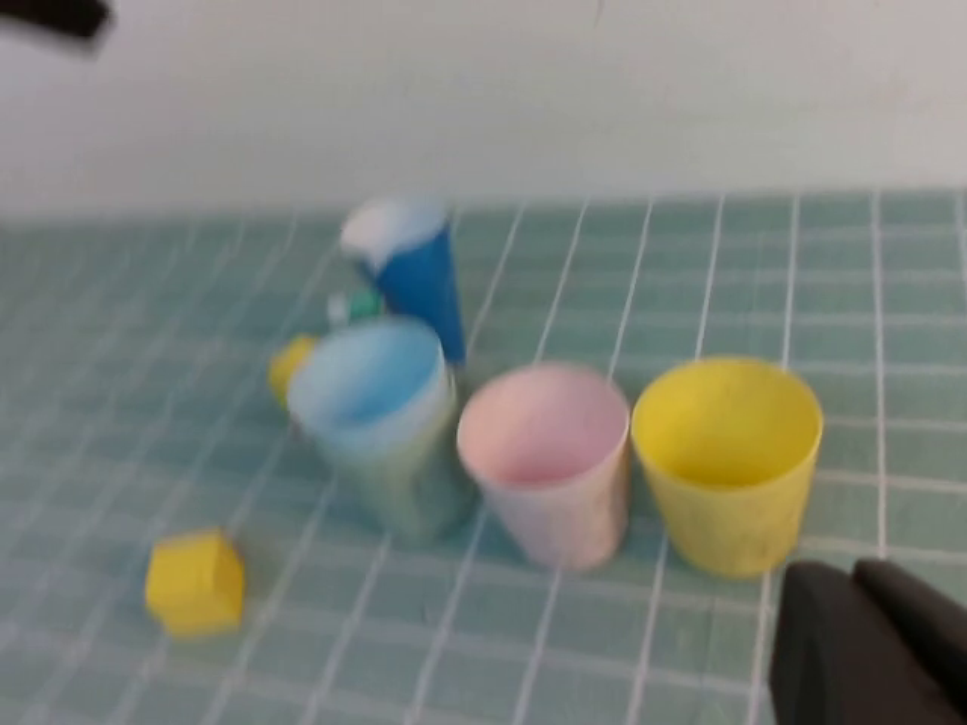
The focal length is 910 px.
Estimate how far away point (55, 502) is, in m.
0.559
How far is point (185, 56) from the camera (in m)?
0.670
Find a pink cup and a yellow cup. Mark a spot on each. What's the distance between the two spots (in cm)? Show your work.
Pink cup: pixel (544, 459), depth ≈ 45.1 cm
Yellow cup: pixel (730, 459), depth ≈ 43.4 cm
Offset across the image ≈ 8.6 cm
Depth offset = 45.1 − 43.4 = 1.7 cm
Total distance = √(offset across the image² + depth offset²) = √(8.6² + 1.7²) = 8.8 cm
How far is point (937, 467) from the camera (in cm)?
42.4
